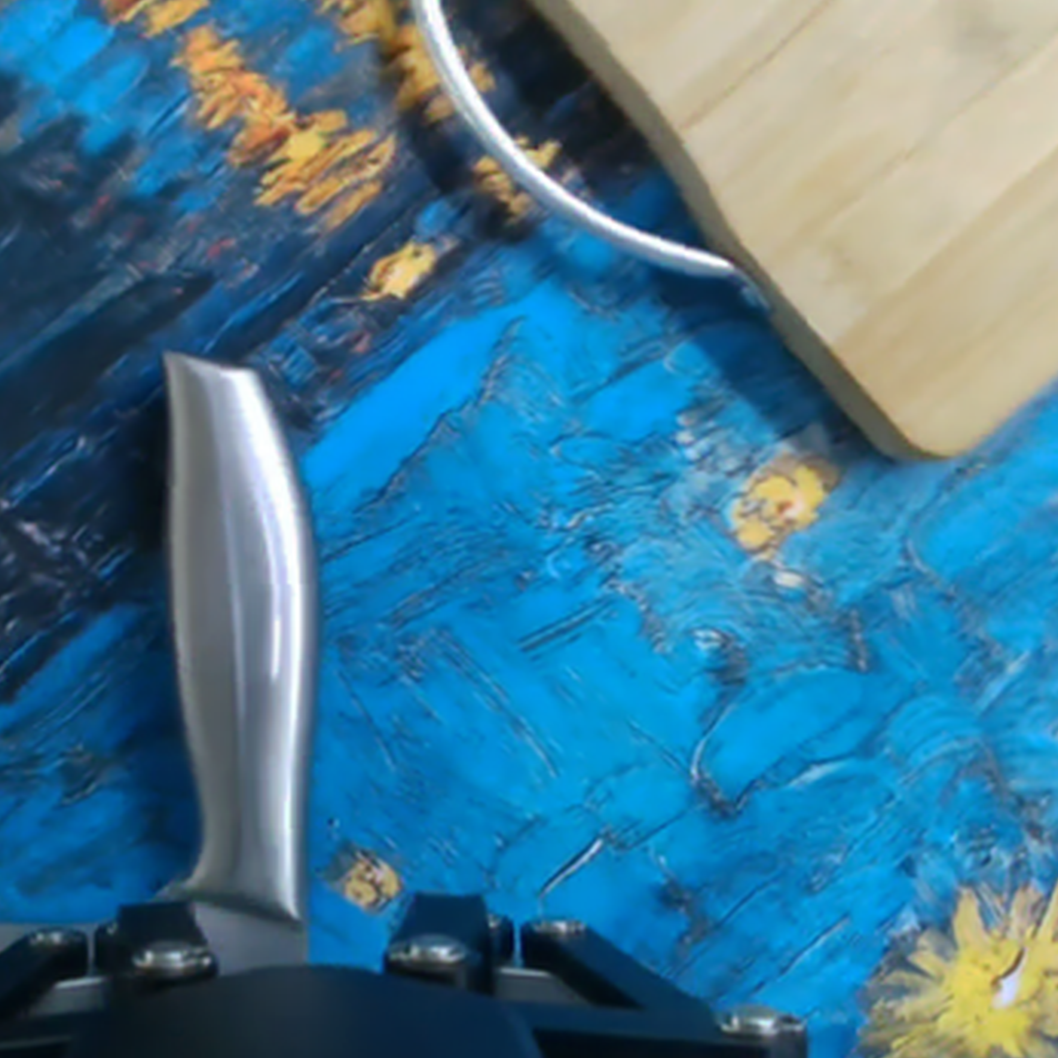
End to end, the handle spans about 11.1 cm.
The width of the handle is 3.0 cm.
